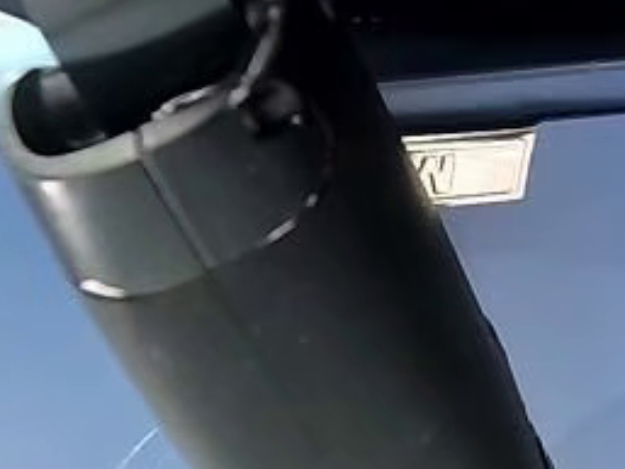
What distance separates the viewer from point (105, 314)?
0.070 metres

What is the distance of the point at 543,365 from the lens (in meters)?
0.122

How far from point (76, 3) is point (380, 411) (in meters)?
0.044

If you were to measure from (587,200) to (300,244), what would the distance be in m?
0.061

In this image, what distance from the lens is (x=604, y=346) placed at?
121 mm

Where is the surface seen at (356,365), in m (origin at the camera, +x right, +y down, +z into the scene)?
(0.004, 0.012, 0.069)

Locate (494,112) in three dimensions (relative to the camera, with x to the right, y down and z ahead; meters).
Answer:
(0.025, -0.017, 0.100)

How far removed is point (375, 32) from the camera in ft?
0.327

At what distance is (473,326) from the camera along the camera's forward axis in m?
0.077

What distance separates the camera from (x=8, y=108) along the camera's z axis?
2.60 inches

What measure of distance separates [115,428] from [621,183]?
0.094 m

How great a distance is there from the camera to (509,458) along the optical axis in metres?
0.081

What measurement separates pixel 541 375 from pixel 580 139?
0.141ft

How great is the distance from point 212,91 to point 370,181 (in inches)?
0.64

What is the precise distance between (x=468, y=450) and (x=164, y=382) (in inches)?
1.23

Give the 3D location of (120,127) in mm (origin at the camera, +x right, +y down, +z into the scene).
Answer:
(-16, -9, 65)

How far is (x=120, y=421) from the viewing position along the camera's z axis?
133 mm

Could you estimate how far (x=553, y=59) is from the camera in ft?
0.318
